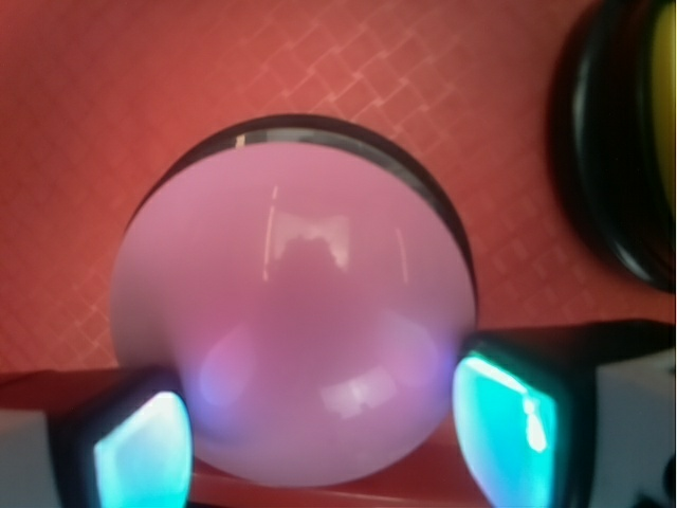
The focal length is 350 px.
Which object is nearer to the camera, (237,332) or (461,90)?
(237,332)

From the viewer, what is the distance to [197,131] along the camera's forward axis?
89 millimetres

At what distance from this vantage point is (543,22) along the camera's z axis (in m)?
0.08

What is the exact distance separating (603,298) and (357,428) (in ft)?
0.27

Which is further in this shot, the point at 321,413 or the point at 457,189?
the point at 457,189

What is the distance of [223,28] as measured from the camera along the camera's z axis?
85mm

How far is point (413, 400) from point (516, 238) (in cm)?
5.5

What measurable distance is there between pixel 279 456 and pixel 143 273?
0.148 ft

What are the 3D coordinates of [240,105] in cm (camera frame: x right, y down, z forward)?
(-2.1, -3.9, 8.8)

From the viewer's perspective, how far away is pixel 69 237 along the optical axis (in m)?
0.10

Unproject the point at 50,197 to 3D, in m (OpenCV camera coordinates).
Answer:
(-0.076, -0.017, 0.093)

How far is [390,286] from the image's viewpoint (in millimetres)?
62

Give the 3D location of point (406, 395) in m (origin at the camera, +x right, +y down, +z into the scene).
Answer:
(0.016, 0.026, 0.066)

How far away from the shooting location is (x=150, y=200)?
0.199 ft

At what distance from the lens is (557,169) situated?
0.09m

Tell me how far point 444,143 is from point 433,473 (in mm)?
94

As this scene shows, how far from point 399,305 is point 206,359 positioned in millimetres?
37

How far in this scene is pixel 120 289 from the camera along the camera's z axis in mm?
64

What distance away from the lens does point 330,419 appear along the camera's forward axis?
2.62 inches

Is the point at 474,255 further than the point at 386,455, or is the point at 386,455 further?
the point at 474,255

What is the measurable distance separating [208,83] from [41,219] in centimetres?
6.2
